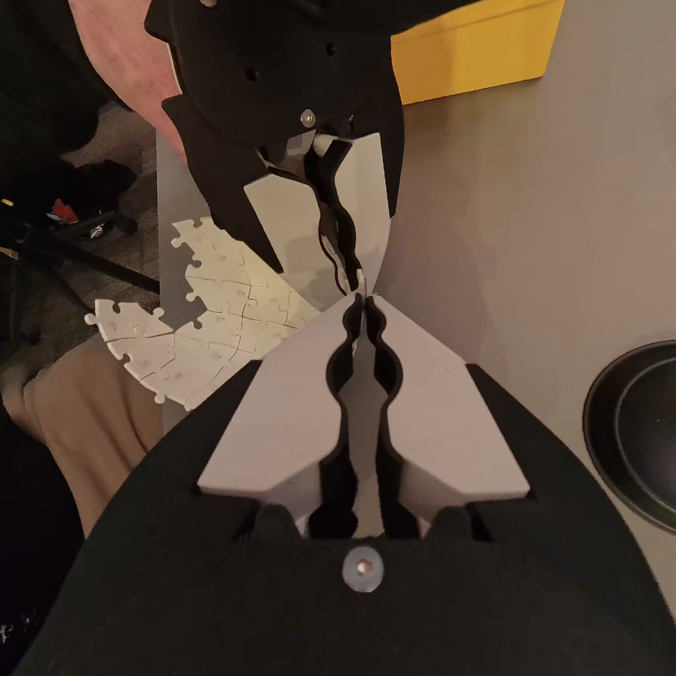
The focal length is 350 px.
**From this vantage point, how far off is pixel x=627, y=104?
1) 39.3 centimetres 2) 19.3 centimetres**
2) 19.3 centimetres

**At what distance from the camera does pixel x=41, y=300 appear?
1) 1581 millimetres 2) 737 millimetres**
1) 1581 millimetres

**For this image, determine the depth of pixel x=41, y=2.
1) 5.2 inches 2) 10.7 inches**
1) 5.2 inches

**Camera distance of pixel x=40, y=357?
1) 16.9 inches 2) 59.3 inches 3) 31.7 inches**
2) 59.3 inches

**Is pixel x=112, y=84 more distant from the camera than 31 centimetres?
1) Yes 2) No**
2) No

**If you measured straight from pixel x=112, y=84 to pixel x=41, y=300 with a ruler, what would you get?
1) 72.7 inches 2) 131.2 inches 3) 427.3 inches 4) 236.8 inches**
1) 72.7 inches

